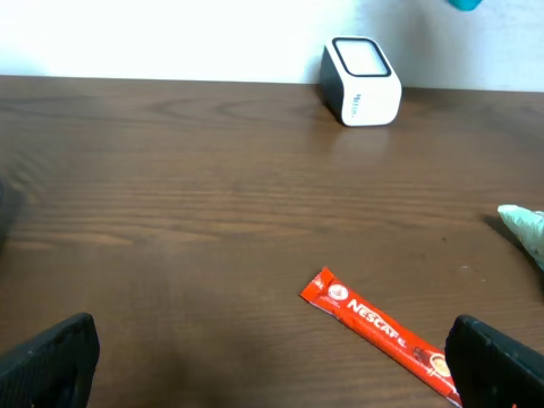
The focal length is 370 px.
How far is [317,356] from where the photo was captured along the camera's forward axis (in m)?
0.25

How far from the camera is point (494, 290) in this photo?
31.5cm

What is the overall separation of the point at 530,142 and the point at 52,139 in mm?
647

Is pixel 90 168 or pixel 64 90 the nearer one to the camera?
pixel 90 168

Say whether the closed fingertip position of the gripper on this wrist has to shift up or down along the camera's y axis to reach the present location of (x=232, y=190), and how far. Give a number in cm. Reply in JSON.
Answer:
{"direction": "up", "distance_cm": 4.7}

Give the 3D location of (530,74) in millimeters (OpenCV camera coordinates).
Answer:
(494, -248, 698)

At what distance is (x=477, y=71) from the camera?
2.211 ft

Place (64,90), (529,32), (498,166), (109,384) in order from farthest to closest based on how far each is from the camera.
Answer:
(529,32) → (64,90) → (498,166) → (109,384)

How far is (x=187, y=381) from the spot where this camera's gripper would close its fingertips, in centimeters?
16.3

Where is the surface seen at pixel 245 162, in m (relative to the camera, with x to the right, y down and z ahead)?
(-0.031, -0.047, 0.419)

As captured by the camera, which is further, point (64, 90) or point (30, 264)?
point (64, 90)

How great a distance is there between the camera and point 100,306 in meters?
0.26

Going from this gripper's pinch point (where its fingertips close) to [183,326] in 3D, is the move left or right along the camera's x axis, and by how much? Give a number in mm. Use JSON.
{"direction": "left", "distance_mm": 61}

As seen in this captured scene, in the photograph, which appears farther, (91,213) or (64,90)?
(64,90)

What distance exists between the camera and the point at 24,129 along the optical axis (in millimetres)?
423

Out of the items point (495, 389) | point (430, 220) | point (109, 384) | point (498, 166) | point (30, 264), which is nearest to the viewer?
point (495, 389)

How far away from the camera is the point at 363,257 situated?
32.7cm

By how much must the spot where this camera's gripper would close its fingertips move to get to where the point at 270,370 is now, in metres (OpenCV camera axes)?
(0.000, 0.075, 0.145)

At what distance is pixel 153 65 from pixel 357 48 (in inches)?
11.99

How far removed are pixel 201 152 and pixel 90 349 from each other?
0.34m

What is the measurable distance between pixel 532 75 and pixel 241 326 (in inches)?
29.83

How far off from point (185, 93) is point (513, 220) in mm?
443

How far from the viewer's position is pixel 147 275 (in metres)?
0.29

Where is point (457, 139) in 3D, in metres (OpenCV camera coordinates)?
(0.262, -0.091, 0.520)

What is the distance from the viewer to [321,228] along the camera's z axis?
1.152ft

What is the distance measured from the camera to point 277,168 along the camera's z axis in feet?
1.37

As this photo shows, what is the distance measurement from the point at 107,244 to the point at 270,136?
24.4 cm
